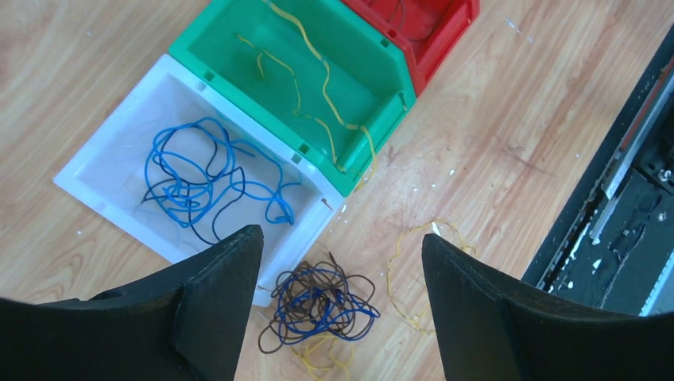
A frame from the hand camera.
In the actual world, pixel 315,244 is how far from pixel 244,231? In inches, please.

8.4in

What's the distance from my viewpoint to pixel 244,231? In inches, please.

5.3in

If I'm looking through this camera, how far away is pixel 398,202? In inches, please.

14.2in

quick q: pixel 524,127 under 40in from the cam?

Yes

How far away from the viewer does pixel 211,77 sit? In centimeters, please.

25.6cm

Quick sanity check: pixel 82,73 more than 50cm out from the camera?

No

